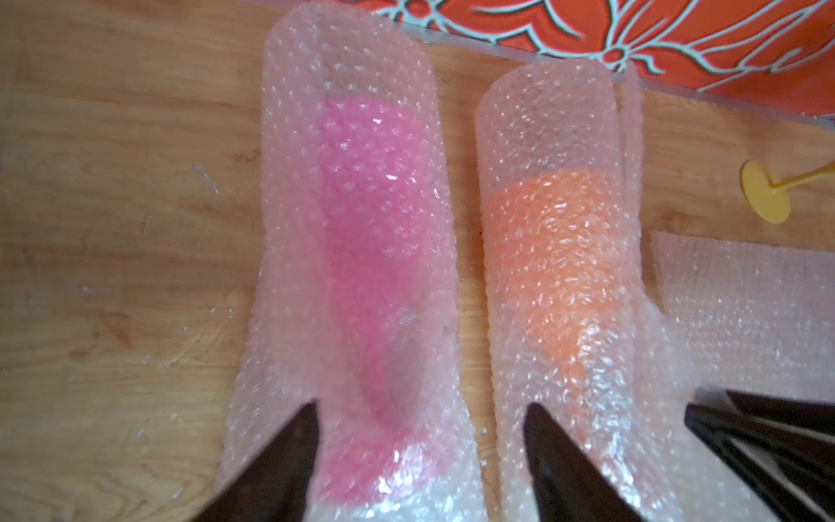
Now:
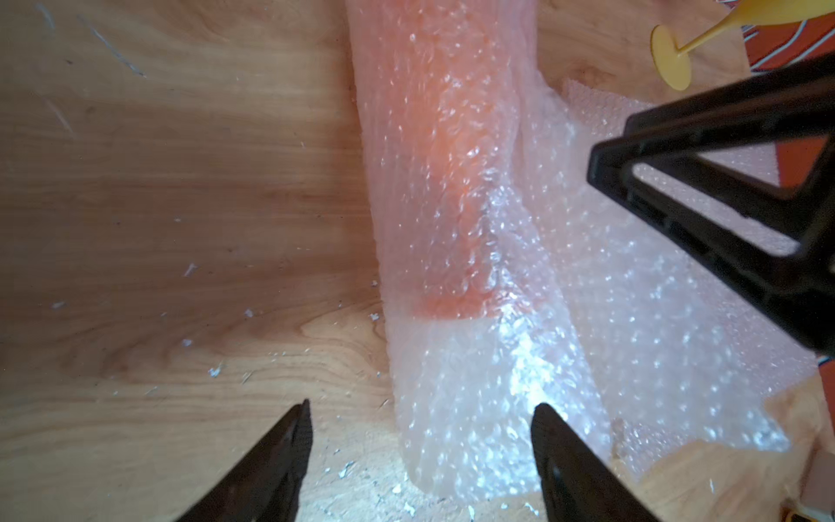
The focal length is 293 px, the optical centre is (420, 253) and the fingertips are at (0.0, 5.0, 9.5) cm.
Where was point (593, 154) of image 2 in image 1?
[689, 410]
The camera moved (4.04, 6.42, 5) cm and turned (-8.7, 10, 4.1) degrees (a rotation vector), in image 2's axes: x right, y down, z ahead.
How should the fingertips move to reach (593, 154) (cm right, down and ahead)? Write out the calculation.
Same point in image 1: (689, 410)
Lens distortion: small, but non-square pixels can throw off triangulation
Depth: about 11.3 cm
Right of the camera: about 6.7 cm
Down from the camera: about -3.6 cm
Offset = (right, down, depth) - fingertips = (6.7, -3.6, 11.3) - (0.0, 5.0, 9.5) = (6.7, -8.6, 1.8) cm
Between the fingers? no
